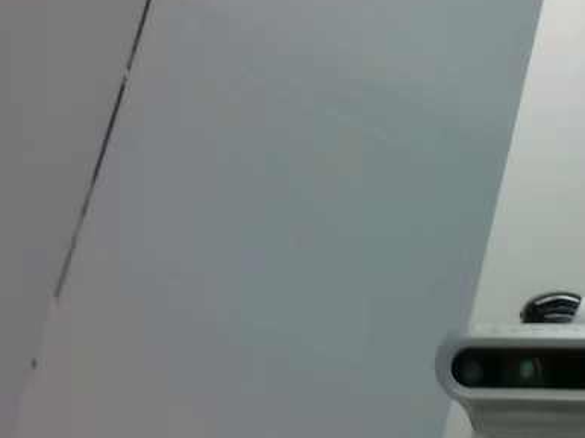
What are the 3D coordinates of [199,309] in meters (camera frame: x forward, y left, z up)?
(0.896, 0.089, -0.088)

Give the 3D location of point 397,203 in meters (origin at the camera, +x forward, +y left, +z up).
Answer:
(0.933, -0.107, 0.016)

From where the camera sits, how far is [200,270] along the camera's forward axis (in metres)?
0.900

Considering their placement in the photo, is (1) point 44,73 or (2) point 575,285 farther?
(2) point 575,285

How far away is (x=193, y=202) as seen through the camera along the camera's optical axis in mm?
908

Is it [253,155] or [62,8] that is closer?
[62,8]

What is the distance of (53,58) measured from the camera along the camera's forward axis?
0.766 metres

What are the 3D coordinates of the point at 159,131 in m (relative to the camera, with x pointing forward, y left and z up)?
(0.913, 0.129, 0.086)

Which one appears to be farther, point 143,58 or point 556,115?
point 556,115

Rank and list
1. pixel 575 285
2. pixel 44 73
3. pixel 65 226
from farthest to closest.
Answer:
pixel 575 285, pixel 65 226, pixel 44 73

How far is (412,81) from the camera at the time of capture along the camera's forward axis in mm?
953

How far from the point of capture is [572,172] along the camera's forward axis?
2919mm

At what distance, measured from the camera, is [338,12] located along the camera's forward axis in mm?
952

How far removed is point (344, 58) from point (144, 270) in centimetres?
29.4

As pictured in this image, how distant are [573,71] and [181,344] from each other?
8.016ft

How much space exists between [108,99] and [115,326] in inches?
8.46

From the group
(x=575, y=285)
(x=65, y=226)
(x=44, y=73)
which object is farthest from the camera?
(x=575, y=285)

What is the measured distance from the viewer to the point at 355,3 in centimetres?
95.6

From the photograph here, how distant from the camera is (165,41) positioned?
925mm

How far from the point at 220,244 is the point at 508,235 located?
2.106 m

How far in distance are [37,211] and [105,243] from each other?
0.103 meters

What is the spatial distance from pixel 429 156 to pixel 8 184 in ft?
1.367

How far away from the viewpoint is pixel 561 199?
2895 mm
